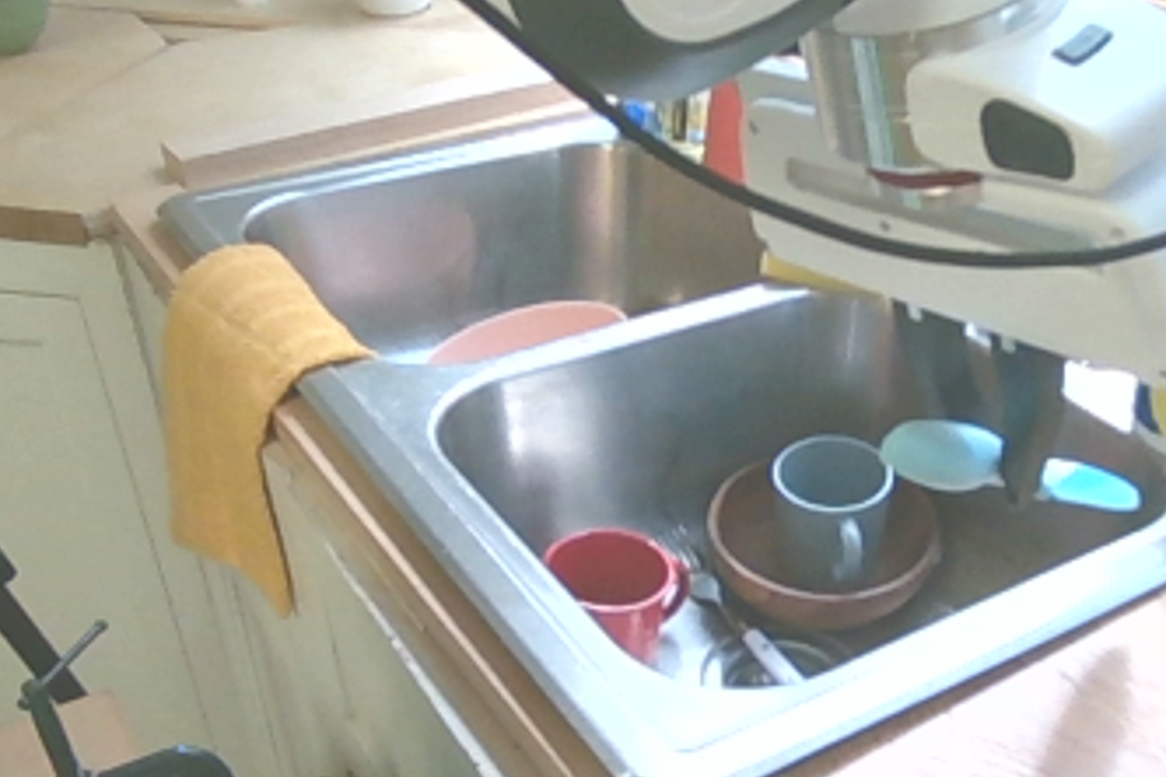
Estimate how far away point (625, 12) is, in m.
0.356
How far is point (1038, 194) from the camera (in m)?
0.426
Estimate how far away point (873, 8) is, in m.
0.407
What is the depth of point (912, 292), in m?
0.520
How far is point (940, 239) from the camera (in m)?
0.489
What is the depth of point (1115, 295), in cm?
44.3
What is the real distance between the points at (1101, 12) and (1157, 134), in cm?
5.0
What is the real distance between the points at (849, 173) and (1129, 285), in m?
0.121
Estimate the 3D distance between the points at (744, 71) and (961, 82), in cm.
7.0
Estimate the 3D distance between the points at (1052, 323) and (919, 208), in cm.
6.3
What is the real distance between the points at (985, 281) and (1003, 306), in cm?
1.1
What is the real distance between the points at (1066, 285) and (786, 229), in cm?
13.7
